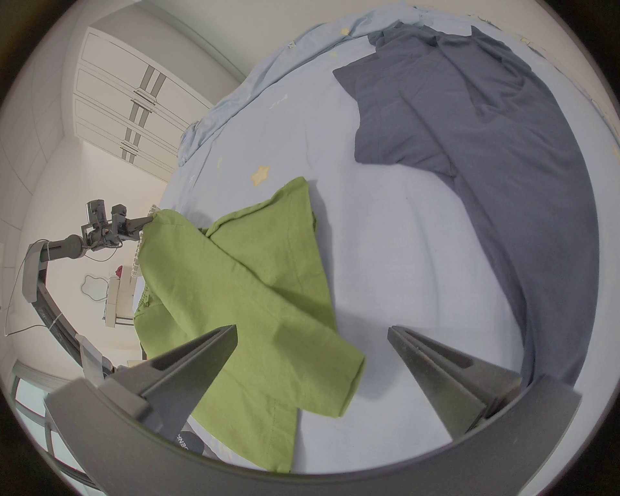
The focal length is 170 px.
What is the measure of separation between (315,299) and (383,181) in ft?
0.34

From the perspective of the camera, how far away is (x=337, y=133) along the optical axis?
16.6 cm

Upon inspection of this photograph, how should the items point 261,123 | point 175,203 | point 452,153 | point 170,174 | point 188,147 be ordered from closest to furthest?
point 452,153 < point 261,123 < point 175,203 < point 188,147 < point 170,174

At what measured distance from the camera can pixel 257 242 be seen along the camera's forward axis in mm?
147

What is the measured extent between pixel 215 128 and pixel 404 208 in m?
0.83

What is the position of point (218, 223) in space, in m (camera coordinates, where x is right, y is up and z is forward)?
(-0.112, 0.030, 0.188)

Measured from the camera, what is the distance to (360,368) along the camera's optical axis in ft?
0.29

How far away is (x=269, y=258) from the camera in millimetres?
135

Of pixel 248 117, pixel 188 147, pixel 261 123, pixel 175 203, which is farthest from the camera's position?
pixel 188 147

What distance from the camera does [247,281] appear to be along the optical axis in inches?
5.50

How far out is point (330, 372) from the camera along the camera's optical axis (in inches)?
3.59

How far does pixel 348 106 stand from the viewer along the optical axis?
6.85 inches

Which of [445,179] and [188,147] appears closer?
[445,179]

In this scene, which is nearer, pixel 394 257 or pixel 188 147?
pixel 394 257

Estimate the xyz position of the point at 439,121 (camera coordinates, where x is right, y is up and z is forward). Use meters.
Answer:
(0.103, 0.101, 0.093)

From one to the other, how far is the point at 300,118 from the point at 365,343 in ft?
0.97

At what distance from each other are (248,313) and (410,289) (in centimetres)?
12.6

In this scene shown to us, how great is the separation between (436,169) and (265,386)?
8.08 inches

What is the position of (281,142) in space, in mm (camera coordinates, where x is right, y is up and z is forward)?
(-42, 157, 223)

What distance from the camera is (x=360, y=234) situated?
0.12 meters

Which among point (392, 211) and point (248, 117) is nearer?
point (392, 211)

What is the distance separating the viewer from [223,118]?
0.53 m

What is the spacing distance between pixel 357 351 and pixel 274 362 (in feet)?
0.20
